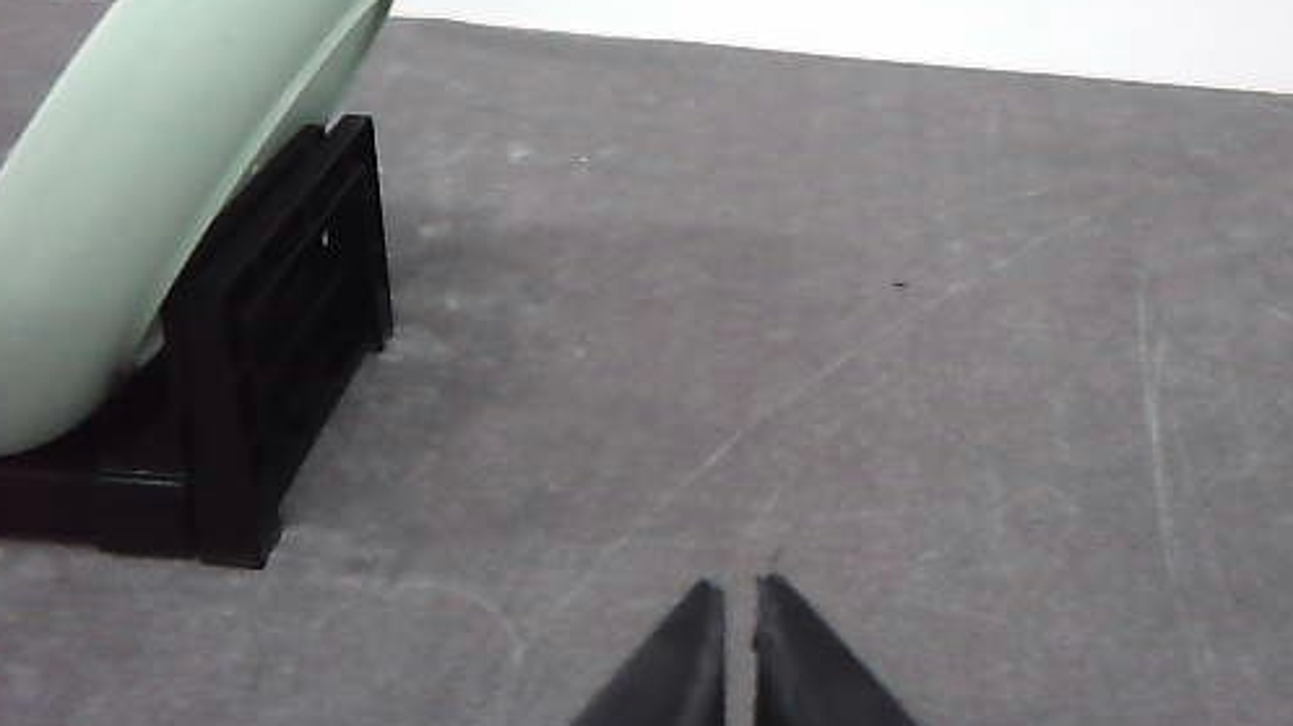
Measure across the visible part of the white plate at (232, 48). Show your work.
Physical span ≈ 4.1 cm
Opposite edges: (73, 61), (235, 187)
Span in the image = sqrt((235 - 73)^2 + (187 - 61)^2) = 205 px
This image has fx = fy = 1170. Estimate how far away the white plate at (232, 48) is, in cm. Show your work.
Depth = focal length * physical span / span in the image = 1170 * 4.1 / 205 = 23.4 cm
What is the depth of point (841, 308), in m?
0.436
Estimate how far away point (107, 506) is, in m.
0.292
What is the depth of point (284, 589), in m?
0.292
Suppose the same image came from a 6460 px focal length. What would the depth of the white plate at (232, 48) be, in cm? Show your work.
Depth = focal length * physical span / span in the image = 6460 * 4.1 / 205 = 129.2 cm
